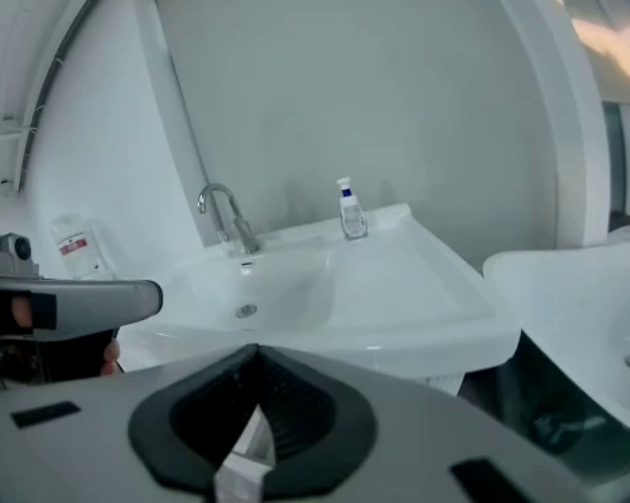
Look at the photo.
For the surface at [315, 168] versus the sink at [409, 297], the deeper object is the surface at [315, 168].
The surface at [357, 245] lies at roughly 19.7 in from the camera.
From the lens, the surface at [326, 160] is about 27.3 in away.
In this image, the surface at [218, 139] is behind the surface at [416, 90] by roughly 5.9 in.
